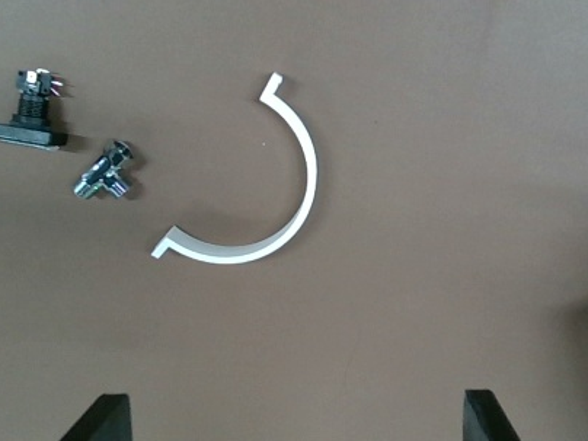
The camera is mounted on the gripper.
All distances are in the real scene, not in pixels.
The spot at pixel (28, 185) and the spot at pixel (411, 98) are 35 centimetres apart.
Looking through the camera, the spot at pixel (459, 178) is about 50 centimetres away.
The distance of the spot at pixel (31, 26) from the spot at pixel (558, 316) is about 54 centimetres.
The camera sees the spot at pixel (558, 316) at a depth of 54 centimetres.
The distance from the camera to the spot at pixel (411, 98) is 48 centimetres.
